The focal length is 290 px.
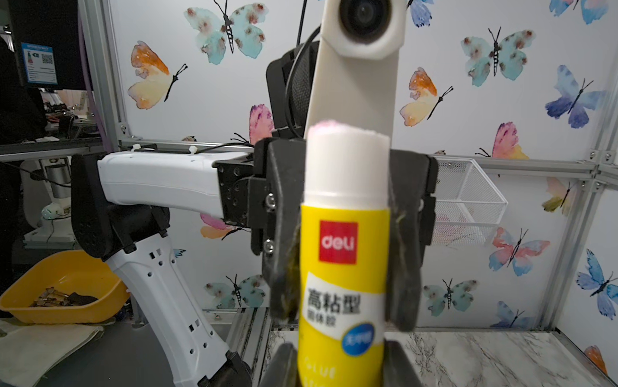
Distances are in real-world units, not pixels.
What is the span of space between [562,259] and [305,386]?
3.017 ft

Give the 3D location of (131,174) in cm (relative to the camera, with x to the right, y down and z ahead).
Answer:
(-18.5, -1.8, 32.1)

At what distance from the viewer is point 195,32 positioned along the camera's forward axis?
0.574m

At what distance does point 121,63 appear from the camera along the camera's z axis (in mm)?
577

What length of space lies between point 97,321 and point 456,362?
31.12 inches

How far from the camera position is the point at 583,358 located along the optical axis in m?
0.615

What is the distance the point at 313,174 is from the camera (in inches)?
2.73

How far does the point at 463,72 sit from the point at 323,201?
2.221ft

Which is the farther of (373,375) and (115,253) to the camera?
(115,253)

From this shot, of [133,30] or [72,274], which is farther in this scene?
[72,274]

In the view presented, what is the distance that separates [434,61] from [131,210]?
1.987ft

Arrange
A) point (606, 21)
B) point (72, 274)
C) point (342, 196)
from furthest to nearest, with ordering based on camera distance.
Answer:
point (72, 274)
point (606, 21)
point (342, 196)

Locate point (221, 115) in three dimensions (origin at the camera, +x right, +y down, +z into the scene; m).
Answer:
(-0.178, -0.149, 0.618)

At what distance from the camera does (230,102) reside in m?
0.613

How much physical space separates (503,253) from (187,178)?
775 millimetres

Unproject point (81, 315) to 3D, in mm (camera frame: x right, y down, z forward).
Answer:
(-479, 242, 653)

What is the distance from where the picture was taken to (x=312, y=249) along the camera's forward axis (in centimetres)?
6.8

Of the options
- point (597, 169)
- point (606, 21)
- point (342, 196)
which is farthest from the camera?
point (597, 169)

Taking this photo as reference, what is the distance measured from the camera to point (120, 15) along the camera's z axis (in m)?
0.556

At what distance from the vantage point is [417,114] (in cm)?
63.4

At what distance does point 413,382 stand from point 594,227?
34.52 inches

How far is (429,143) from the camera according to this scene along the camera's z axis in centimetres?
64.9

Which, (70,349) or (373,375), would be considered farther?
(70,349)
